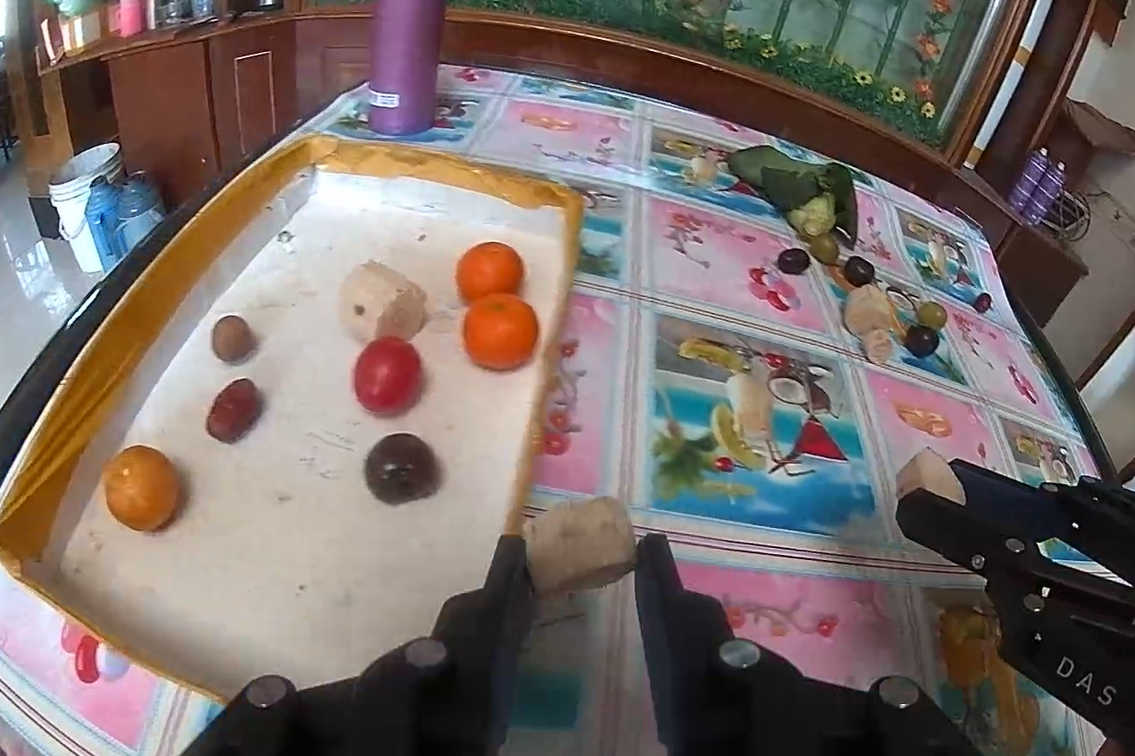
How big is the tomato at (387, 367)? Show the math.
Actual size ≈ 3.2 cm
Edge pixels: (387, 336), (387, 414)
Size in pixels = 414 - 336 = 78 px
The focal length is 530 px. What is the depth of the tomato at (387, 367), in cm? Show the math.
Distance = focal length × actual size / size in pixels = 530 × 3.2 / 78 = 21.7 cm
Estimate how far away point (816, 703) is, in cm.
6.4
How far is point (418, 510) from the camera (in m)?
0.191
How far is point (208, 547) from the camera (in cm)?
15.9
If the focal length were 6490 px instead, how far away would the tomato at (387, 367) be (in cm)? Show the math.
Distance = focal length × actual size / size in pixels = 6490 × 3.2 / 78 = 266.3 cm
